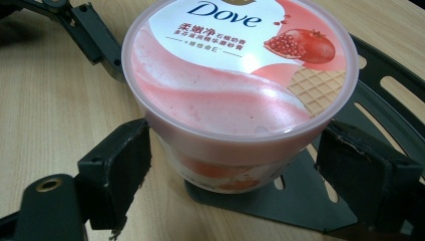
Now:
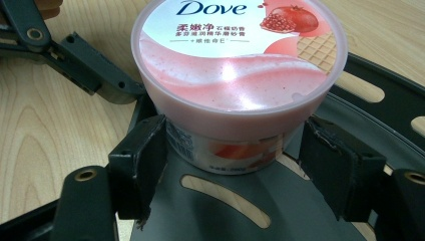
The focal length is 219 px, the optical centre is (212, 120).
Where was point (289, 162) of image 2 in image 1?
hidden
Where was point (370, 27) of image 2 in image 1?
[358, 24]
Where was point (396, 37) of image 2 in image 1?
[375, 32]
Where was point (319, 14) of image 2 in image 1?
moved
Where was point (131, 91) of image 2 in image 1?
moved
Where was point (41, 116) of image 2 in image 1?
hidden
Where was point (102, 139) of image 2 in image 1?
hidden
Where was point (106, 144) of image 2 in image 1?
hidden
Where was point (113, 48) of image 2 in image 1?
hidden
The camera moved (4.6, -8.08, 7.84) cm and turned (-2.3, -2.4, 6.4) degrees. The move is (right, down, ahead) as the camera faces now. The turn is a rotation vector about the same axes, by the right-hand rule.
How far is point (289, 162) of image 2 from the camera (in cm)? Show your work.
Same point in image 1: hidden, so can't triangulate
Estimated depth ≈ 14.1 cm
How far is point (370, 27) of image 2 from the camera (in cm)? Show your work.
Same point in image 1: (358, 24)
Lens distortion: small
With the camera's turn undone = (358, 24) rotated by (2.3, 2.4, -6.4) degrees = (362, -7)
Disparity in y = -7 - 27 = -34 px
Pixels from centre = -7 - 120 = -127 px
Depth = (focal length × move down - pixels from centre × move ahead) / disparity = (219 × (-8.08) - (-127) × 7.84) / (-34) = (-1769.52 - (-995.68)) / (-34) = -773.84 / (-34) = 22.8 cm
